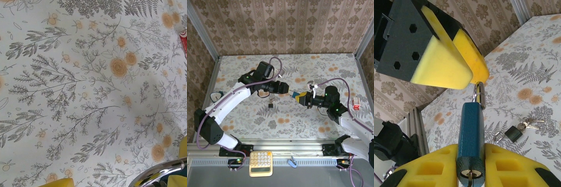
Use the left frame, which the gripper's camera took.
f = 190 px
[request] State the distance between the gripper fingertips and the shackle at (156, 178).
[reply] 2.3 cm
